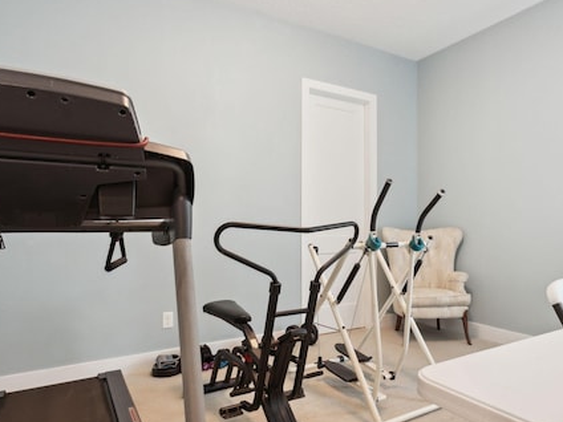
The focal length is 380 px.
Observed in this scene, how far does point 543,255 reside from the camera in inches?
117

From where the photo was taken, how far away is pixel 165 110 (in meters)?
3.07

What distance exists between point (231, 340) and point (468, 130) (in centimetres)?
299

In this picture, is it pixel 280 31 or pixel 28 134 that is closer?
pixel 28 134

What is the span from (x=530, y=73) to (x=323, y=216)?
7.33ft

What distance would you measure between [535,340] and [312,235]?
115 inches

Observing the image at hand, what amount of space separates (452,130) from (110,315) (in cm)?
353

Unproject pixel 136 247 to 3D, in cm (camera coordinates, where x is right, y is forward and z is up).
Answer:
(-106, 296, -28)

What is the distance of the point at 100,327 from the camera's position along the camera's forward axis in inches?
111

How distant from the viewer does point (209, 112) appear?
3.23 m

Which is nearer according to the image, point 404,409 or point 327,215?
point 404,409

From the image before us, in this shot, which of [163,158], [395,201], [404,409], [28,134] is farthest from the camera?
[395,201]

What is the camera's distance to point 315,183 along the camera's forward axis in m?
3.76

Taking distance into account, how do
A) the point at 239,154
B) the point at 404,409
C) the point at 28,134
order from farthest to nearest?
the point at 239,154 → the point at 404,409 → the point at 28,134

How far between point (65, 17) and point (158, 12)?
63 centimetres

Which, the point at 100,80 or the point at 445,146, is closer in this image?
the point at 100,80

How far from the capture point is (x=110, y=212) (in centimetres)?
98

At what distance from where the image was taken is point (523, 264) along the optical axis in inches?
123

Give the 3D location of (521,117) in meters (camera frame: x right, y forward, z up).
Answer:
(2.12, 3.19, 0.83)

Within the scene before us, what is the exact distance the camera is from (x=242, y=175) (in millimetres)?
3329

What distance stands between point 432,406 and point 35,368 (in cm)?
254

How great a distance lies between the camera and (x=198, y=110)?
319 cm

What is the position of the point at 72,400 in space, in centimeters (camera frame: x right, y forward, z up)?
(-103, 199, -94)
